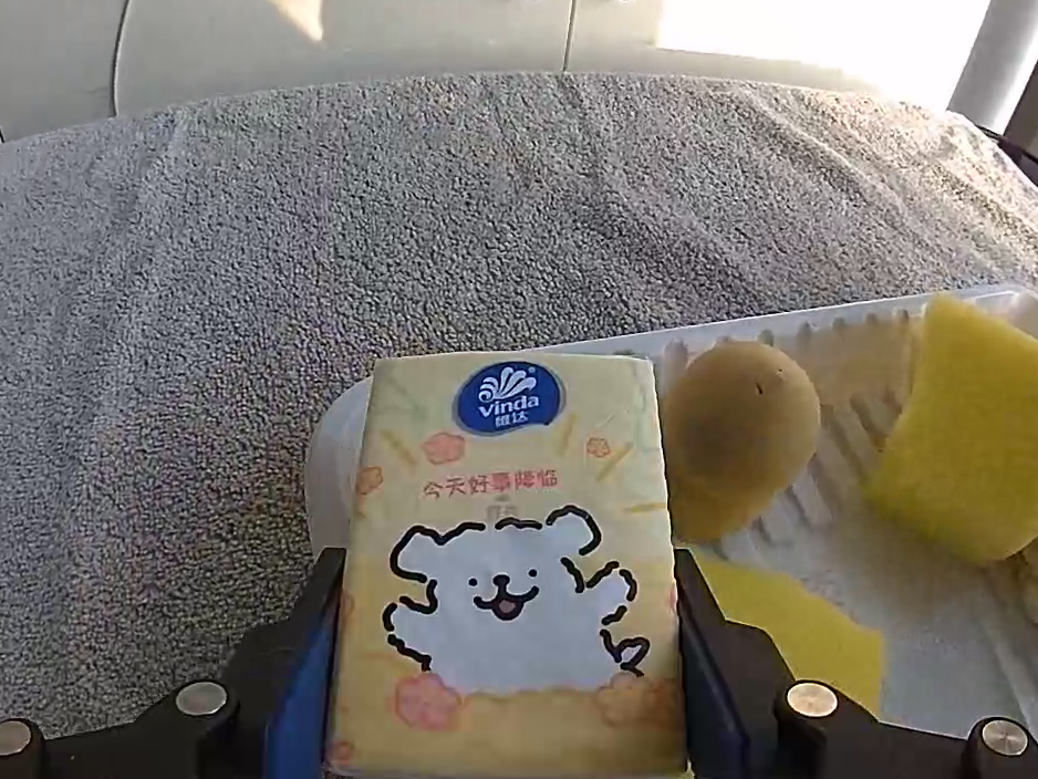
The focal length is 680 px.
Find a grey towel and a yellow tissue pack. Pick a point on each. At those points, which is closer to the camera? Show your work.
Grey towel: at (38, 504), depth ~ 16.1 cm
Yellow tissue pack: at (505, 633), depth ~ 9.5 cm
Depths: 9.5 < 16.1
Answer: yellow tissue pack
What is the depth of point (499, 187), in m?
0.261
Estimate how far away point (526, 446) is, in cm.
11.3
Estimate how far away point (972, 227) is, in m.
0.286
